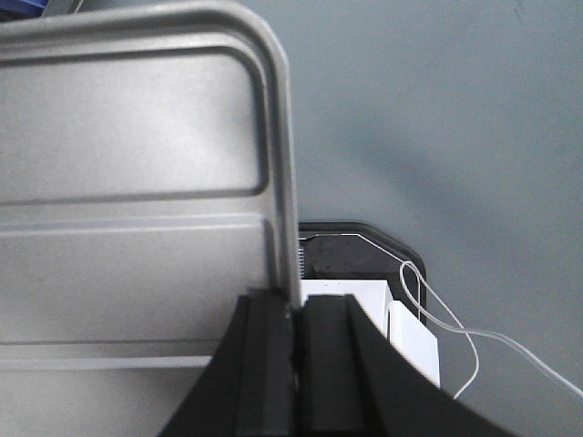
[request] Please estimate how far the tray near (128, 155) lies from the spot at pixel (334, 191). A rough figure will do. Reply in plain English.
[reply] A string stretched from the tray near (128, 155) to the spot at pixel (334, 191) would measure 84 centimeters.
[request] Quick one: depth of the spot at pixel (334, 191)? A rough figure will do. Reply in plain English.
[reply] The spot at pixel (334, 191) sits 95 centimeters from the camera.
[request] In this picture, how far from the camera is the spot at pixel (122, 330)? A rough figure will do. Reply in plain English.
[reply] The spot at pixel (122, 330) lies at roughly 14 centimeters from the camera.
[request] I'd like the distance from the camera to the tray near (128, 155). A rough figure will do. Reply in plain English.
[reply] The camera sees the tray near (128, 155) at a depth of 13 centimeters.
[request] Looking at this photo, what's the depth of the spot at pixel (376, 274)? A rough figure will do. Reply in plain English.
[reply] In this image, the depth of the spot at pixel (376, 274) is roughly 91 centimeters.
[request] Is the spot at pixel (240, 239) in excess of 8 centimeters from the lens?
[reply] Yes
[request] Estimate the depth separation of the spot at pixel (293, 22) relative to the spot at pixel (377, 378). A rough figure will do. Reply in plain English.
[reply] How much farther the spot at pixel (293, 22) is than the spot at pixel (377, 378) from the camera: 92 centimeters.
